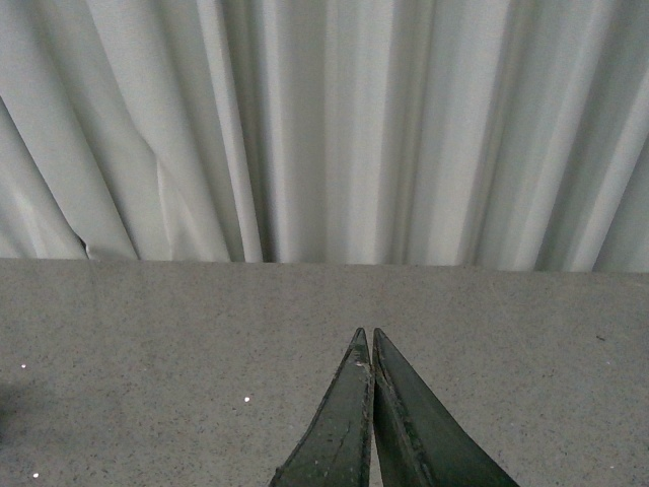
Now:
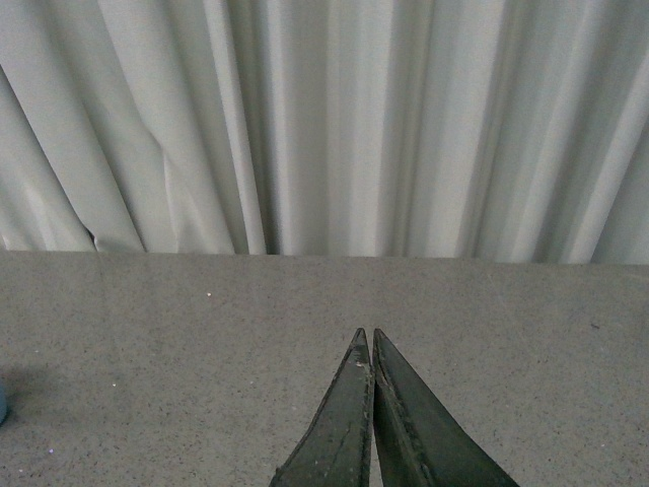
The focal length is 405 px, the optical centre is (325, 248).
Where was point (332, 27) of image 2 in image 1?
[330, 30]
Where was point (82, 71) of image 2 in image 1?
[72, 74]
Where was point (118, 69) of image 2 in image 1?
[109, 72]
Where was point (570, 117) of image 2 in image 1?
[574, 123]
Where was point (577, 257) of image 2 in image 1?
[580, 265]
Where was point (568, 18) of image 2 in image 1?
[573, 22]
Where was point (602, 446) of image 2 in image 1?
[612, 468]
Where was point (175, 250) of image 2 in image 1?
[169, 257]
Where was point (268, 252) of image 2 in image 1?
[264, 259]
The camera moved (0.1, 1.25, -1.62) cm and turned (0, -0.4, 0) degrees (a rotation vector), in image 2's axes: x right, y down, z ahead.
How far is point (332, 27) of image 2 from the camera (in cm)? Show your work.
Match in image 1: (330, 30)
Lens distortion: small
With the camera's turn undone = (330, 30) rotated by (0, 0.4, 0) degrees = (333, 30)
Disparity in y = 30 − 27 = 3 px, too small to triangulate
Estimated depth ≈ 54.5 cm
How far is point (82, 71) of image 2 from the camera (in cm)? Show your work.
Match in image 1: (72, 74)
Lens distortion: small
With the camera's turn undone = (72, 74) rotated by (0, 0.4, 0) degrees = (76, 75)
Disparity in x = 76 − 82 = -6 px, too small to triangulate
Estimated depth ≈ 54.9 cm
